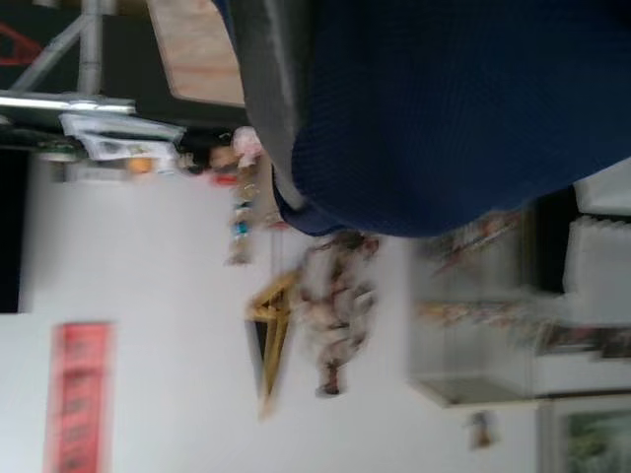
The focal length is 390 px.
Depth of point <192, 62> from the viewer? 65.8 centimetres
